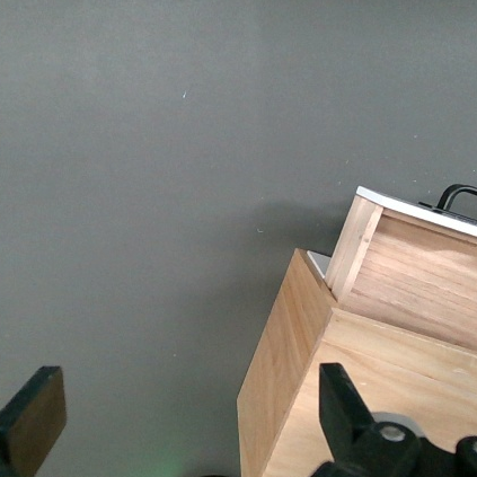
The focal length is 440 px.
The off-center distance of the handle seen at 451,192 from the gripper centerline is 9.7 inches to the right.
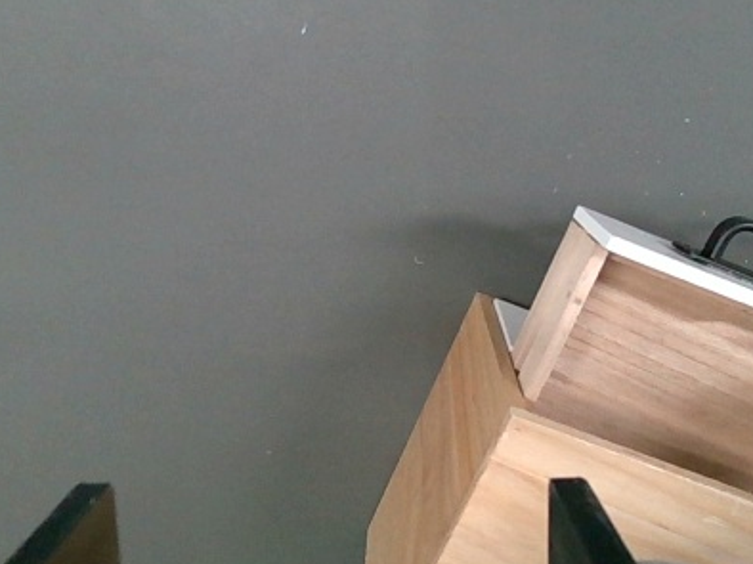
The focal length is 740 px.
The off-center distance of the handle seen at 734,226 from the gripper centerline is 8.8 inches to the right.
